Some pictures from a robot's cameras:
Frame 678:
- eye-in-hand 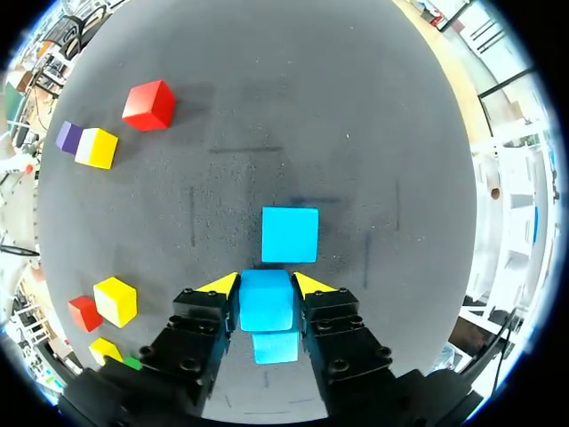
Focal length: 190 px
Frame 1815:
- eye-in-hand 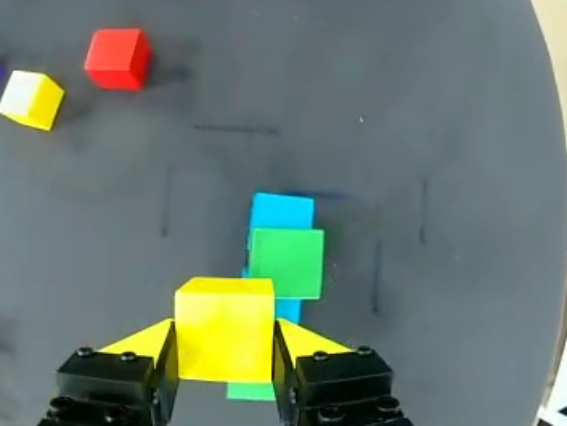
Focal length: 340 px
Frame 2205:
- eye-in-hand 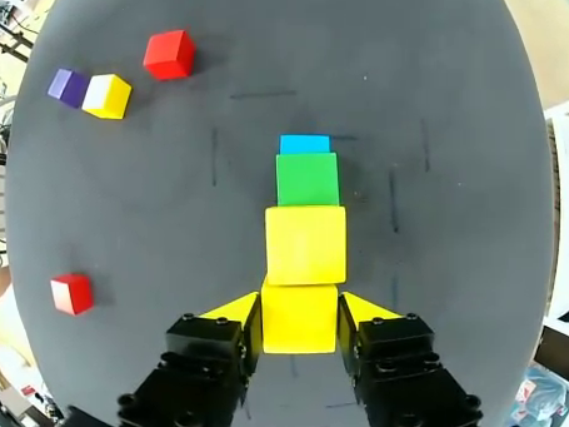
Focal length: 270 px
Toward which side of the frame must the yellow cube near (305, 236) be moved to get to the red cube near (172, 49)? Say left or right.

Left.

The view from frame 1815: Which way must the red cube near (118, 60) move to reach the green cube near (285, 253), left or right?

Right.

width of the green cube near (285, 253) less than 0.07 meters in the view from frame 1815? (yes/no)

Yes.

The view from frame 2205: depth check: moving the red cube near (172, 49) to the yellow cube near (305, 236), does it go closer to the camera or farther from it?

Closer.

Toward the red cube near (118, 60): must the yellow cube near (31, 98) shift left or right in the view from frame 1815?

Right.

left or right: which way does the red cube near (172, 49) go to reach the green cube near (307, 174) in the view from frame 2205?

Right.

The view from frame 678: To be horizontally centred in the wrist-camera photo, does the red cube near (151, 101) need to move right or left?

Right.

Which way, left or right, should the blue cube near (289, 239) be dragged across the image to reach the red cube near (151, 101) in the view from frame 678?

Left.

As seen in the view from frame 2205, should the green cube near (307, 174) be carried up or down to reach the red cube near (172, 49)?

Up.

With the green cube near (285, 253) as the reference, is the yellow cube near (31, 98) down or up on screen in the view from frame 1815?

Up.

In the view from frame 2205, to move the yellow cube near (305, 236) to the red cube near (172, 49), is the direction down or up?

Up.

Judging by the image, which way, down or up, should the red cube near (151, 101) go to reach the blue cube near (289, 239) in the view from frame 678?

Down.

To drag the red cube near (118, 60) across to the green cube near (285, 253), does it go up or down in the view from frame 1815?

Down.

